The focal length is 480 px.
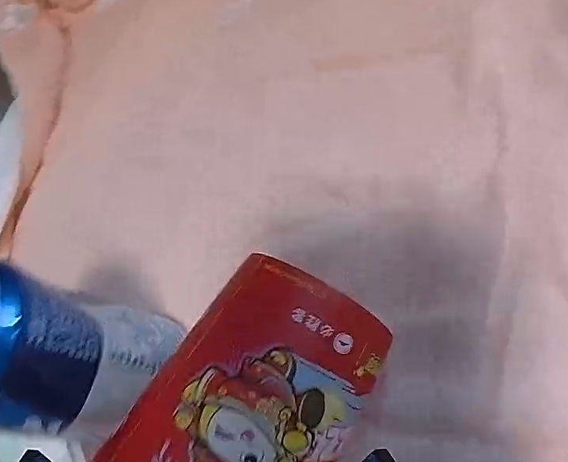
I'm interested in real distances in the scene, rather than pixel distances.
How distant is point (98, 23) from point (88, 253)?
0.875 feet

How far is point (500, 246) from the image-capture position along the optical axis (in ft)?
0.52

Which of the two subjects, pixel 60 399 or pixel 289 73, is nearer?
pixel 60 399

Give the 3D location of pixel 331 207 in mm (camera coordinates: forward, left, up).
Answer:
(201, -20, 10)

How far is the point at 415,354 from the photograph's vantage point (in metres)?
0.16

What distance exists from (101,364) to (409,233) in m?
0.12

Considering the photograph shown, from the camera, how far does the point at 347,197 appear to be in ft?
0.65

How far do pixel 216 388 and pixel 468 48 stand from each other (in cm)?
17.1

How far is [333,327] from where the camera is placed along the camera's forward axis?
132 millimetres

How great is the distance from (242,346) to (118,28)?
0.36 m

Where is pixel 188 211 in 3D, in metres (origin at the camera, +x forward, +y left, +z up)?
(0.249, 0.049, 0.011)

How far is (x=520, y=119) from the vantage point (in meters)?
0.17

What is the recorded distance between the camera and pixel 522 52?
174 millimetres

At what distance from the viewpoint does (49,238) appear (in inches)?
12.82

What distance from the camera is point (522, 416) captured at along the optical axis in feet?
0.44

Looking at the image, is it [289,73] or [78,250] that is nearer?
[289,73]

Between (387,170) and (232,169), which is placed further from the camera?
(232,169)
